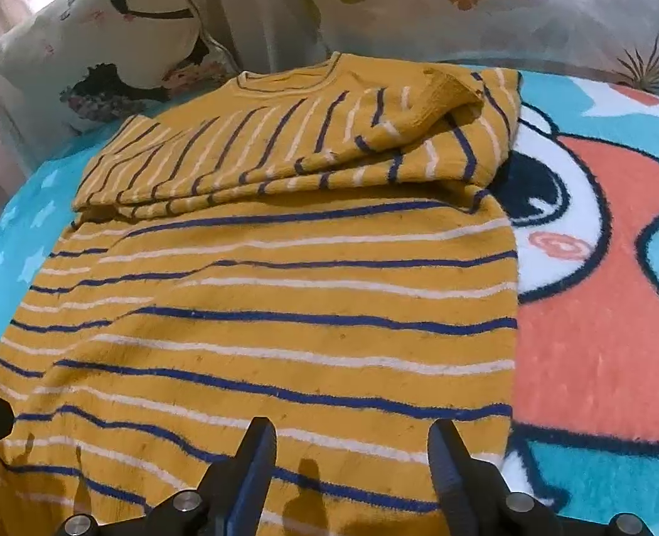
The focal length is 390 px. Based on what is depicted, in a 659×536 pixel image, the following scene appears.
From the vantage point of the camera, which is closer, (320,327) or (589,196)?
(320,327)

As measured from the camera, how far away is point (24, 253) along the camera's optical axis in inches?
14.83

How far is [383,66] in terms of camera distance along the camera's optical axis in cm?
35.6

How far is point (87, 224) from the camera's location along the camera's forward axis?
1.082ft

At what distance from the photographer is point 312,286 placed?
0.676 ft

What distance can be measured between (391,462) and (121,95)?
545mm

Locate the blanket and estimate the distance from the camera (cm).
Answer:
[640, 283], 16.7 cm

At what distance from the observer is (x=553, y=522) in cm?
5.7

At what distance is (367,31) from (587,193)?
293 millimetres

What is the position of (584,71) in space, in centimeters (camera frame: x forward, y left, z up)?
(30.6, -26.2, 22.3)

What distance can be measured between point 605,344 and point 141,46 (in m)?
0.533

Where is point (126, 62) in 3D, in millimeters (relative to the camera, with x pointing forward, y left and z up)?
(394, 258, 272)

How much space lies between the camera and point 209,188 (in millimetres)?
266

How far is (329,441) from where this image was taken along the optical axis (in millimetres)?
153

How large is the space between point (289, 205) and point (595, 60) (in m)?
0.354

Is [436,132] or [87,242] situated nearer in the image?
[436,132]

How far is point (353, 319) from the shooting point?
7.44 inches

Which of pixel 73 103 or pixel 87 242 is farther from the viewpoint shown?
pixel 73 103
